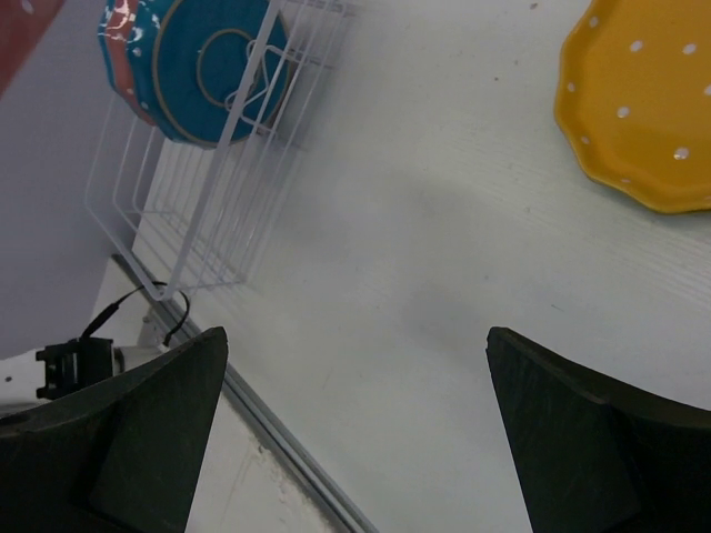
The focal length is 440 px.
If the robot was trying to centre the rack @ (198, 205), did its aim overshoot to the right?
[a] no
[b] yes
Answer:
b
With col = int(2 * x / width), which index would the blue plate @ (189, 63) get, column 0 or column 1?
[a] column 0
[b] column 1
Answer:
a
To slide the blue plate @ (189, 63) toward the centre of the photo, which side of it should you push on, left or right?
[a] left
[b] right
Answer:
a
